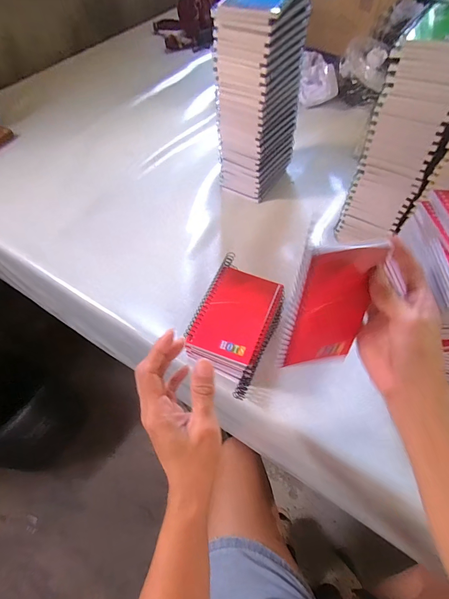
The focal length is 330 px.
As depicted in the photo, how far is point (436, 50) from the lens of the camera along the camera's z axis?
377 mm

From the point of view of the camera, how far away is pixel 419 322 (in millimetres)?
269

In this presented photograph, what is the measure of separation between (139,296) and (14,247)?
242 millimetres

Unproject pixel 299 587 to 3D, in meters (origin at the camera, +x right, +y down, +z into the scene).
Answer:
(0.106, 0.404, 0.422)

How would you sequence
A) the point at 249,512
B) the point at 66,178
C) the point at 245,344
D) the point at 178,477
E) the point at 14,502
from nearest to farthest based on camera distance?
1. the point at 178,477
2. the point at 245,344
3. the point at 249,512
4. the point at 66,178
5. the point at 14,502

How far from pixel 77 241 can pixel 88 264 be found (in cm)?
7.1

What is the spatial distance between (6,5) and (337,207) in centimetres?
98.3

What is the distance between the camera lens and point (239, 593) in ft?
1.334

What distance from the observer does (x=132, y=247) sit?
587 mm

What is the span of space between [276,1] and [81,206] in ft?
1.423

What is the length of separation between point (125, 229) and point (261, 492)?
53.3cm

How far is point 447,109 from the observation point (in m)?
0.401

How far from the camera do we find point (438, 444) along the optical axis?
25.7 cm

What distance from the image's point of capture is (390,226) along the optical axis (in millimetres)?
529

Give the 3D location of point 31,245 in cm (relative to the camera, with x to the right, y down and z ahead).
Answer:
(-33.3, -9.0, 56.1)

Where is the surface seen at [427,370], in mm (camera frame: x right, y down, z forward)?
(163, 58, 263)

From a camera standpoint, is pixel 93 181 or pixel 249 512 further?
pixel 93 181

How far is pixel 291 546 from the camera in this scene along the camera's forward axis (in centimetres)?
74.8

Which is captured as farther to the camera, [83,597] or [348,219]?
[83,597]

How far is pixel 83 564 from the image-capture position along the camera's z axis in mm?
852

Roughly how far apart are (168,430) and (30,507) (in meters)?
1.085

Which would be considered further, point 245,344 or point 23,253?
point 23,253

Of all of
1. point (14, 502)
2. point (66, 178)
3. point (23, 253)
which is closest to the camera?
point (23, 253)
